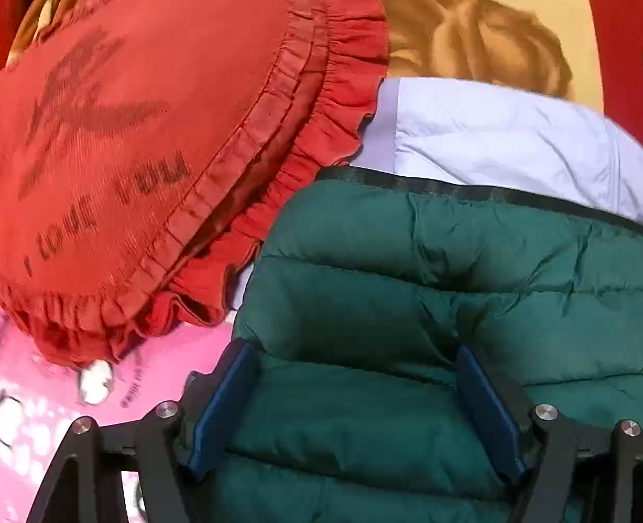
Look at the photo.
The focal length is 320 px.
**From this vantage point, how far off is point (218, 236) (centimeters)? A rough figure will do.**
It's roughly 18cm from the lens.

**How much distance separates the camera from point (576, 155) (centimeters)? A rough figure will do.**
I'd estimate 17cm.

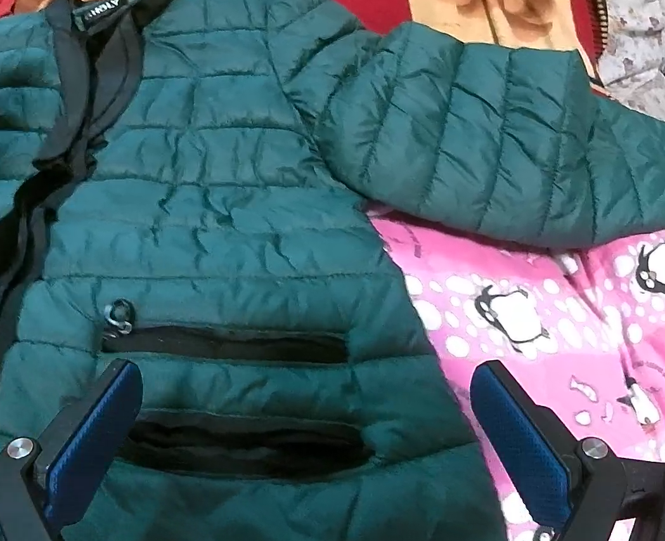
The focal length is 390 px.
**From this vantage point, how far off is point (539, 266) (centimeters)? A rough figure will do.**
It's roughly 28cm from the lens.

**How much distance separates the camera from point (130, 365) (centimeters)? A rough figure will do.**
I'd estimate 10cm.

